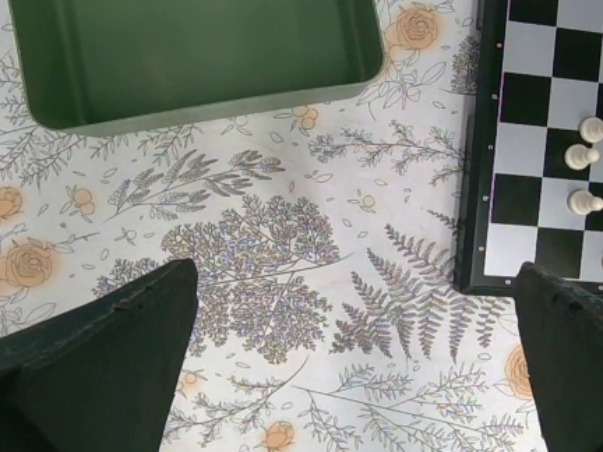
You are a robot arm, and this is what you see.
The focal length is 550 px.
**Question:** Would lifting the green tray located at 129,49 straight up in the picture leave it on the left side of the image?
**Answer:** yes

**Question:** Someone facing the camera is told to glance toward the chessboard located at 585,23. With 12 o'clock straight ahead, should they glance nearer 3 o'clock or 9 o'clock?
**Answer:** 9 o'clock

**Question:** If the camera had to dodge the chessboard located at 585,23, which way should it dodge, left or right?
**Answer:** left

